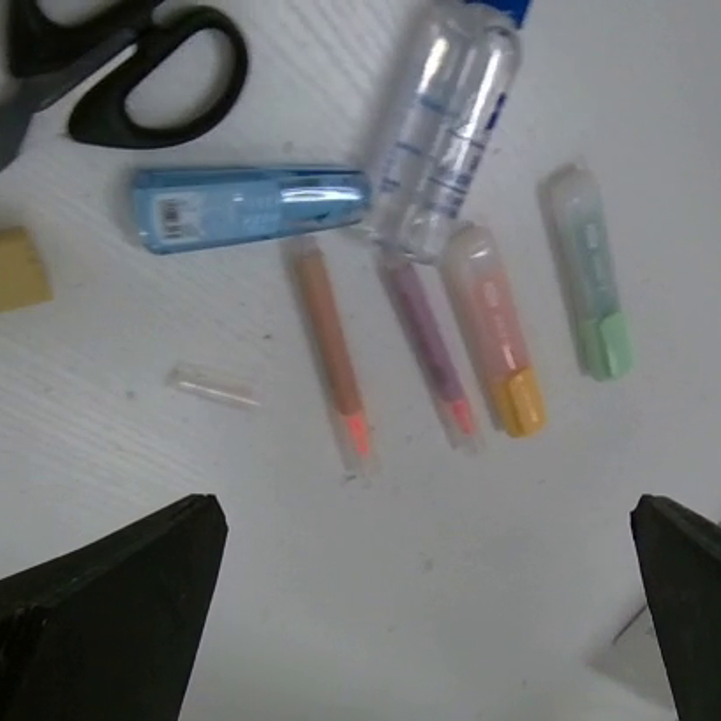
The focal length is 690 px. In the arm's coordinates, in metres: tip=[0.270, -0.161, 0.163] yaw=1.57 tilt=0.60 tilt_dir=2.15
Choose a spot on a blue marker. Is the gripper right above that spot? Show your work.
Blue marker: at (193, 207)
Where the gripper would land: (238, 289)
Error right in the image ≈ -0.013 m
Error up in the image ≈ 0.036 m
Image right, in the arm's axes = (cos(yaw), sin(yaw)) = (cos(1.57), sin(1.57)) = (0.001, 1.000)
Image up, in the arm's axes = (-sin(yaw), cos(yaw)) = (-1.000, 0.001)
Move = error right * image right + error up * image up = -0.013 * (0.001, 1.000) + 0.036 * (-1.000, 0.001) = (-0.036, -0.013) m
Target = tip + move = (0.270, -0.161) + (-0.036, -0.013) = (0.234, -0.174) m
Distance to move = sqrt((-0.036)^2 + (-0.013)^2) = 0.038 m
Lined up (within 0.02 m)? 0.038 >= 0.02, so no
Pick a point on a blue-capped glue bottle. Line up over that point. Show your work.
Blue-capped glue bottle: at (462, 62)
Where the gripper would land: (238, 289)
Error right in the image ≈ 0.086 m
Error up in the image ≈ 0.073 m
Image right, in the arm's axes = (cos(yaw), sin(yaw)) = (cos(1.57), sin(1.57)) = (0.001, 1.000)
Image up, in the arm's axes = (-sin(yaw), cos(yaw)) = (-1.000, 0.001)
Move = error right * image right + error up * image up = 0.086 * (0.001, 1.000) + 0.073 * (-1.000, 0.001) = (-0.073, 0.086) m
Target = tip + move = (0.270, -0.161) + (-0.073, 0.086) = (0.197, -0.075) m
Distance to move = sqrt((-0.073)^2 + 0.086^2) = 0.113 m
Lined up already (within 0.02 m)? 0.113 >= 0.02, so no
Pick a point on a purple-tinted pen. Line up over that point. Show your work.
Purple-tinted pen: at (401, 277)
Where the gripper would land: (238, 289)
Error right in the image ≈ 0.065 m
Error up in the image ≈ -0.006 m
Image right, in the arm's axes = (cos(yaw), sin(yaw)) = (cos(1.57), sin(1.57)) = (0.001, 1.000)
Image up, in the arm's axes = (-sin(yaw), cos(yaw)) = (-1.000, 0.001)
Move = error right * image right + error up * image up = 0.065 * (0.001, 1.000) + (-0.006) * (-1.000, 0.001) = (0.006, 0.065) m
Target = tip + move = (0.270, -0.161) + (0.006, 0.065) = (0.276, -0.096) m
Distance to move = sqrt(0.006^2 + 0.065^2) = 0.065 m
Lined up already (within 0.02 m)? 0.065 >= 0.02, so no
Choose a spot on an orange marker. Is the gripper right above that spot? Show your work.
Orange marker: at (311, 268)
Where the gripper would land: (238, 289)
Error right in the image ≈ 0.027 m
Error up in the image ≈ 0.005 m
Image right, in the arm's axes = (cos(yaw), sin(yaw)) = (cos(1.57), sin(1.57)) = (0.001, 1.000)
Image up, in the arm's axes = (-sin(yaw), cos(yaw)) = (-1.000, 0.001)
Move = error right * image right + error up * image up = 0.027 * (0.001, 1.000) + 0.005 * (-1.000, 0.001) = (-0.005, 0.027) m
Target = tip + move = (0.270, -0.161) + (-0.005, 0.027) = (0.265, -0.134) m
Distance to move = sqrt((-0.005)^2 + 0.027^2) = 0.027 m
Lined up (within 0.02 m)? 0.027 >= 0.02, so no
